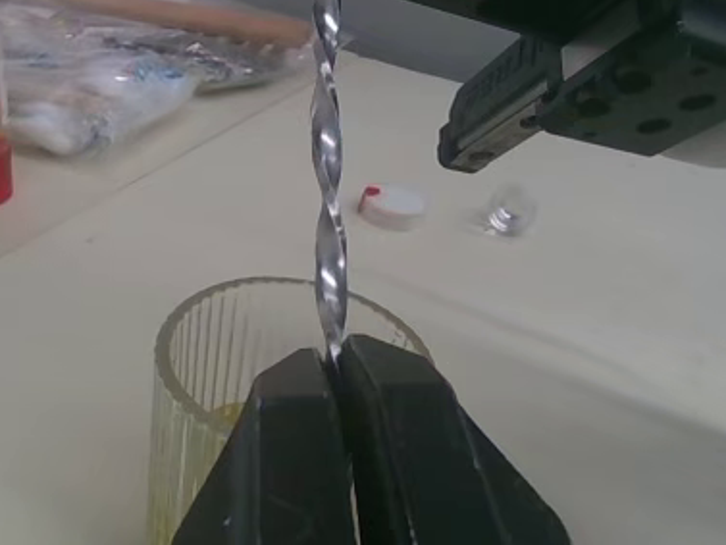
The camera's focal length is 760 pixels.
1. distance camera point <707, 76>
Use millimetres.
It's roughly 140 mm from the lens.
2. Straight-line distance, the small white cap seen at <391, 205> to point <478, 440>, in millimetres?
Somewhere around 372 mm.
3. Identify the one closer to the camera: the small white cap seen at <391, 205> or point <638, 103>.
Point <638, 103> is closer.
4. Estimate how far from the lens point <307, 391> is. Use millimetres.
About 75 mm from the camera.
